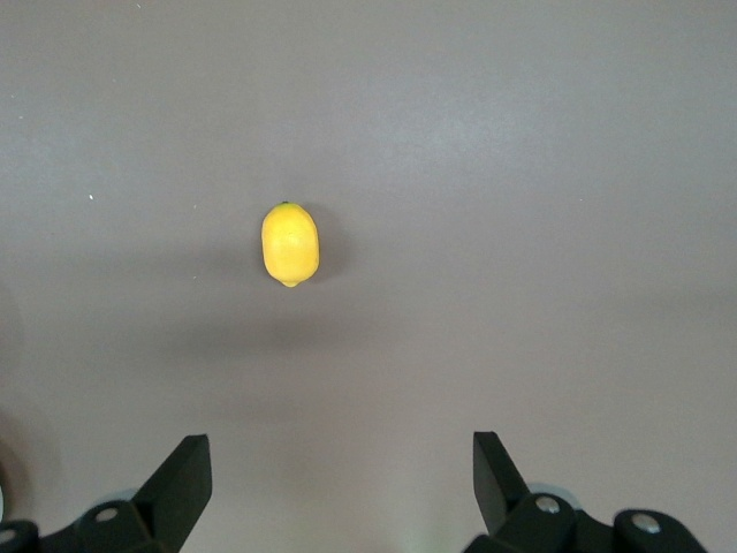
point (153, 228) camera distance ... 51.8cm
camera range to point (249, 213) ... 51.5cm
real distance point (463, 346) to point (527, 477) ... 20.7cm
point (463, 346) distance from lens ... 54.8cm
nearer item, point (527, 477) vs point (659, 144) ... point (659, 144)
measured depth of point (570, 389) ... 56.1cm
